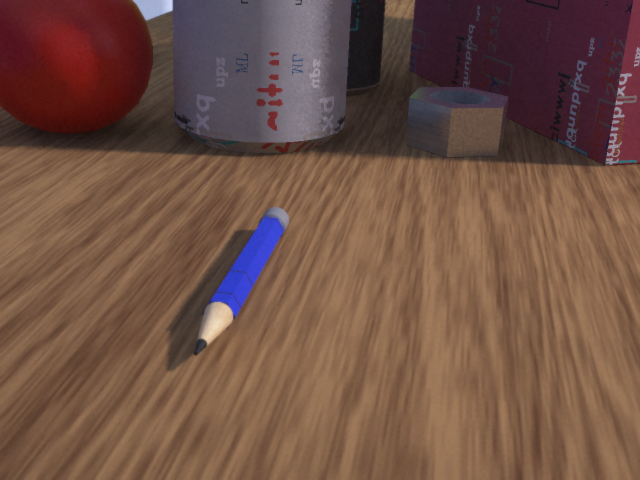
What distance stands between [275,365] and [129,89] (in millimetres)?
188

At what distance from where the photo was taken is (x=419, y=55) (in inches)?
20.19

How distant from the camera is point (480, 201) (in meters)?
0.313

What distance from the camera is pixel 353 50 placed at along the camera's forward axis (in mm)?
445

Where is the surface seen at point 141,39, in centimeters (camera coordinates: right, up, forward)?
(-7.1, 7.9, 35.3)

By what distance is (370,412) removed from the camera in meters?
0.184

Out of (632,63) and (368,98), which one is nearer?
(632,63)

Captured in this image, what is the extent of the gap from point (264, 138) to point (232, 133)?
0.013 m

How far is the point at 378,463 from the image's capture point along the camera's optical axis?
16.8cm

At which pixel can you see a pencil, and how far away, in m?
(241, 277), 0.225 m

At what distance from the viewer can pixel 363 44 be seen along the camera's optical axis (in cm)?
44.7

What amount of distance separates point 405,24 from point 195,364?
1.822 feet

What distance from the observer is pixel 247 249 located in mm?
242

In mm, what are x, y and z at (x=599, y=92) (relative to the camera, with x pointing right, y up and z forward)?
(112, 59, 360)

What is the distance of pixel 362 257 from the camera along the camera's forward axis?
0.856 feet

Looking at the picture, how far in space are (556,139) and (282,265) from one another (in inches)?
7.33

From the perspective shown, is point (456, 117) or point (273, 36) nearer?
point (273, 36)

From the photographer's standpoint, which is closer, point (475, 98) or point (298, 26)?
point (298, 26)
